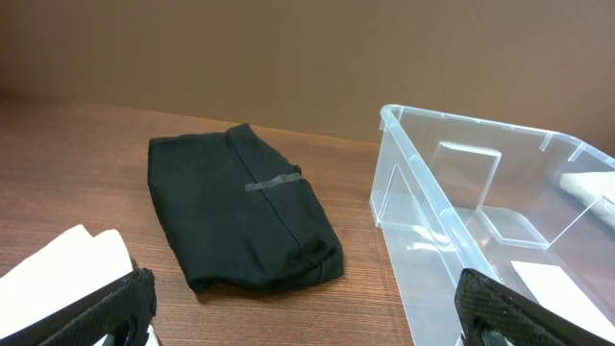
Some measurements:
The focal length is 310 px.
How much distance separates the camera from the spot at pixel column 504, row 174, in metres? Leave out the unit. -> 0.448
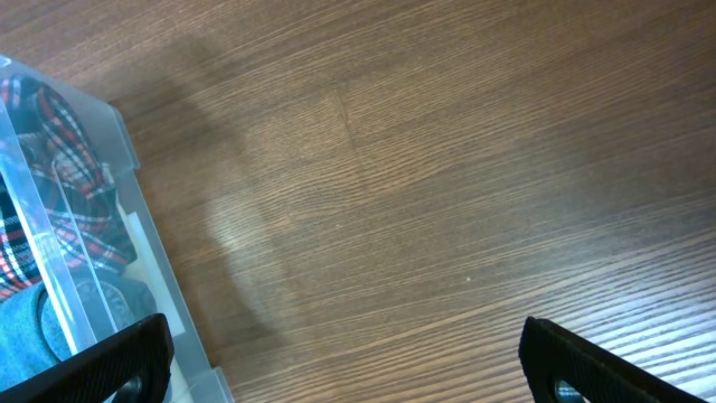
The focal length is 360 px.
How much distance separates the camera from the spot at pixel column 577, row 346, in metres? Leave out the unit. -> 0.074
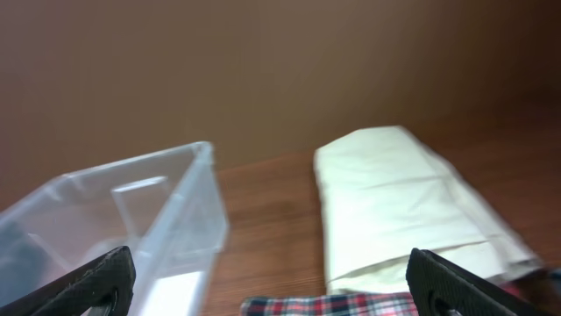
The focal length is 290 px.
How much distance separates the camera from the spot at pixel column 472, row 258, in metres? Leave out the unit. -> 0.251
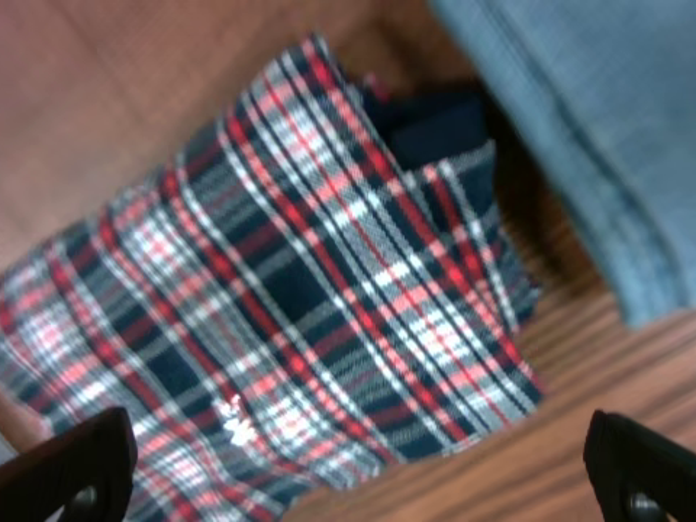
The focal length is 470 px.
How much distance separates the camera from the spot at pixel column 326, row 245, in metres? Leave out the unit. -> 0.179
